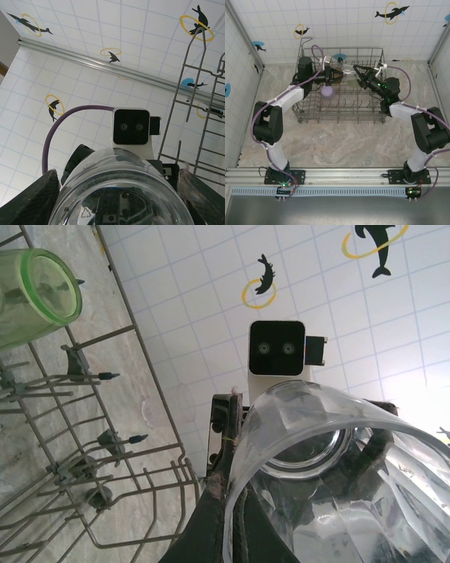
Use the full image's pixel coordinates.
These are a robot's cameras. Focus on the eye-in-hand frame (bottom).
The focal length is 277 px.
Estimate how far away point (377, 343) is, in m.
0.647
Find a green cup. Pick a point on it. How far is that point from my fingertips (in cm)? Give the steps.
Where the fingertips would meet: at (227, 490), depth ~ 9.6 cm
Green cup: at (35, 295), depth ~ 21.4 cm
Forward = object depth - fingertip depth = 21.4 - 9.6 = 11.8 cm
Right of the fingertips ~ -15.0 cm
Down from the fingertips ~ -11.2 cm
Distance = sqrt(forward**2 + right**2 + down**2) = sqrt(11.8**2 + (-15.0)**2 + (-11.2)**2) = 22.1 cm
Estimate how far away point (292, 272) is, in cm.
62.2
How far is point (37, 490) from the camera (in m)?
0.300
